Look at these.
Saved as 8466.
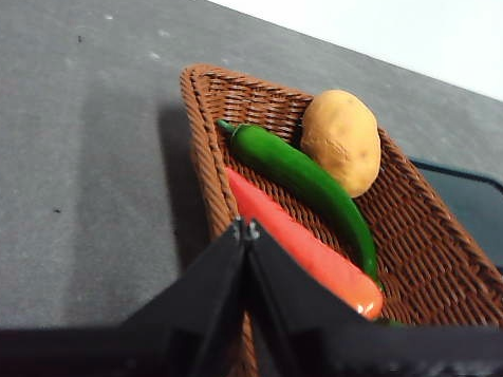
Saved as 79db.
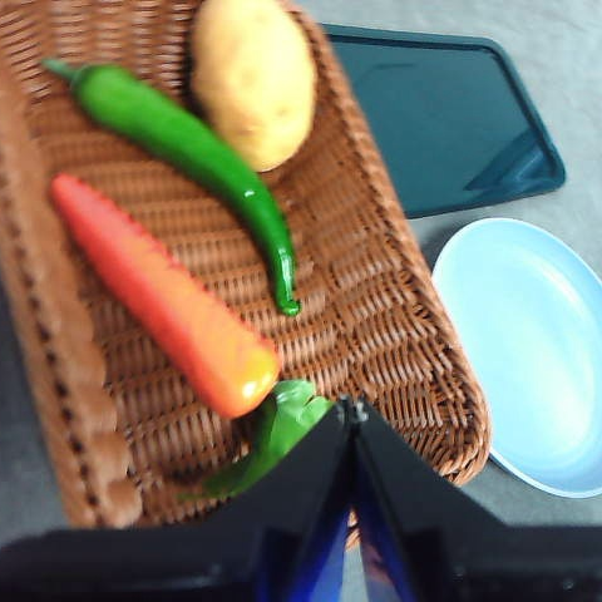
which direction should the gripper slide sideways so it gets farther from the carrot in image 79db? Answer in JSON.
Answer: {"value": "right"}
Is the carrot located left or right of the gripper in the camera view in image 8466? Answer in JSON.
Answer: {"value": "right"}
